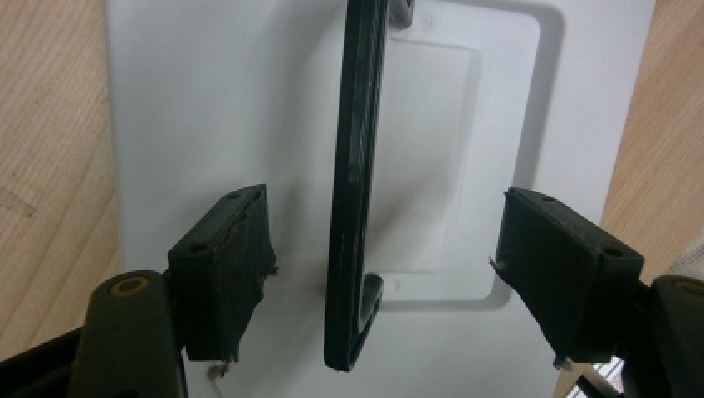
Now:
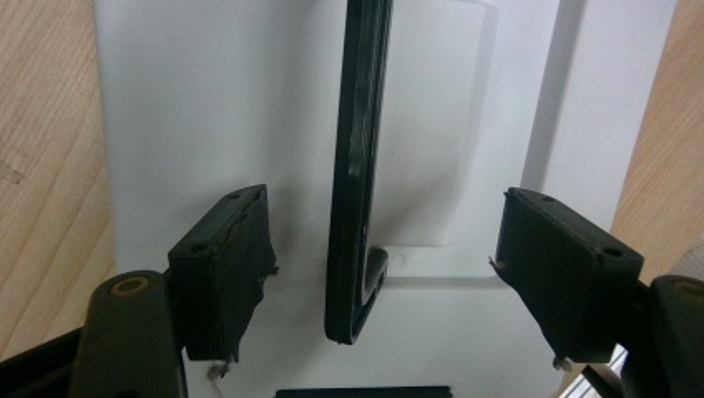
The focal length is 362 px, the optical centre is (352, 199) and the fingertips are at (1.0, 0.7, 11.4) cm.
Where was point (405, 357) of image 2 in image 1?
[402, 376]
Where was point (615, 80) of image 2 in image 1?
[592, 113]
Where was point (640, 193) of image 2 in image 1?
[621, 214]
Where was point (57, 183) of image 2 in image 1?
[67, 215]
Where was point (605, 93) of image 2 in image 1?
[583, 125]
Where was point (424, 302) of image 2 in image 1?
[418, 323]
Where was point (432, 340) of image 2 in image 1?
[427, 359]
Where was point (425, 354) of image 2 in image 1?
[421, 372]
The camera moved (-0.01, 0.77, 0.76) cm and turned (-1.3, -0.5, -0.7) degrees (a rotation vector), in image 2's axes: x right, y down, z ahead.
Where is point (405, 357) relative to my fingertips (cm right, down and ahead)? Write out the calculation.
In image 1: (402, 376)
Lens distortion: small
Corrected for the turn = (402, 376) rotated by (1.3, 0.5, 0.7) degrees = (403, 367)
Disparity in y = 367 - 357 = 10 px
Pixels from centre = 367 - 199 = 168 px
Depth = (focal length × move down - pixels from centre × move ahead) / disparity = (362 × 0.77 - 168 × 0.76) / 10 = (278.74 - 127.68) / 10 = 151.06 / 10 = 15.1 cm
Right of the camera = (x - centre x) × depth / focal length = (405 - 352) × 15.1 / 362 = 2.2 cm
Down from the camera = (y - centre y) × depth / focal length = (357 - 199) × 15.1 / 362 = 6.6 cm
Offset = (right, down, depth) - fingertips = (2.2, 6.6, 15.1) - (1.0, 0.7, 11.4) = (1.2, 5.9, 3.7) cm
If I closed now, would that point be between the fingertips? no
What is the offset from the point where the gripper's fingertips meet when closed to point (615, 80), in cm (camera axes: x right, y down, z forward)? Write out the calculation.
In image 1: (592, 113)
Lens distortion: small
Corrected for the turn = (592, 113) rotated by (1.3, 0.5, 0.7) degrees = (599, 107)
Disparity in y = 107 - 80 = 27 px
Pixels from centre = 107 - 199 = -92 px
Depth = (focal length × move down - pixels from centre × move ahead) / disparity = (362 × 0.77 - (-92) × 0.76) / 27 = (278.74 - (-69.92)) / 27 = 348.66 / 27 = 12.9 cm
Right of the camera = (x - centre x) × depth / focal length = (615 - 352) × 12.9 / 362 = 9.4 cm
Down from the camera = (y - centre y) × depth / focal length = (80 - 199) × 12.9 / 362 = -4.2 cm
Offset = (right, down, depth) - fingertips = (9.4, -4.2, 12.9) - (1.0, 0.7, 11.4) = (8.4, -4.9, 1.5) cm
If I closed now, would that point be between the fingertips? no
